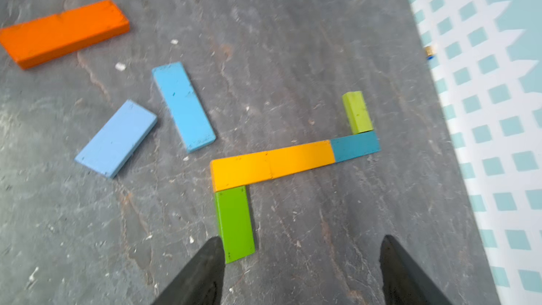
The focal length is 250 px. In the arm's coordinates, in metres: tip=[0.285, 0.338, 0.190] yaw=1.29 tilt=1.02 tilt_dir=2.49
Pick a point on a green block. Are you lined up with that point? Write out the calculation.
Green block: at (234, 223)
Going straight down, the gripper lands at: (209, 247)
Gap right in the image ~ 0.017 m
Gap up in the image ~ 0.021 m
Image right, in the arm's axes = (cos(yaw), sin(yaw)) = (cos(1.29), sin(1.29)) = (0.277, 0.961)
Image up, in the arm's axes = (-sin(yaw), cos(yaw)) = (-0.961, 0.277)
Move = gap right * image right + gap up * image up = 0.017 * (0.277, 0.961) + 0.021 * (-0.961, 0.277) = (-0.015, 0.022) m
Target = tip + move = (0.285, 0.338) + (-0.015, 0.022) = (0.270, 0.360) m
Length of the move = sqrt((-0.015)**2 + 0.022**2) = 0.027 m
Lined up (within 0.02 m)? 0.027 >= 0.02, so no
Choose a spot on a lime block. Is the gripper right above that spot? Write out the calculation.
Lime block: at (357, 112)
Going straight down, the gripper lands at: (209, 247)
Gap right in the image ~ 0.184 m
Gap up in the image ~ 0.172 m
Image right, in the arm's axes = (cos(yaw), sin(yaw)) = (cos(1.29), sin(1.29)) = (0.277, 0.961)
Image up, in the arm's axes = (-sin(yaw), cos(yaw)) = (-0.961, 0.277)
Move = gap right * image right + gap up * image up = 0.184 * (0.277, 0.961) + 0.172 * (-0.961, 0.277) = (-0.114, 0.224) m
Target = tip + move = (0.285, 0.338) + (-0.114, 0.224) = (0.171, 0.562) m
Length of the move = sqrt((-0.114)**2 + 0.224**2) = 0.251 m
Lined up (within 0.02 m)? 0.251 >= 0.02, so no
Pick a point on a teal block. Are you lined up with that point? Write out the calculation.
Teal block: at (354, 145)
Going straight down, the gripper lands at: (209, 247)
Gap right in the image ~ 0.174 m
Gap up in the image ~ 0.121 m
Image right, in the arm's axes = (cos(yaw), sin(yaw)) = (cos(1.29), sin(1.29)) = (0.277, 0.961)
Image up, in the arm's axes = (-sin(yaw), cos(yaw)) = (-0.961, 0.277)
Move = gap right * image right + gap up * image up = 0.174 * (0.277, 0.961) + 0.121 * (-0.961, 0.277) = (-0.068, 0.201) m
Target = tip + move = (0.285, 0.338) + (-0.068, 0.201) = (0.217, 0.539) m
Length of the move = sqrt((-0.068)**2 + 0.201**2) = 0.212 m
Lined up (within 0.02 m)? 0.212 >= 0.02, so no
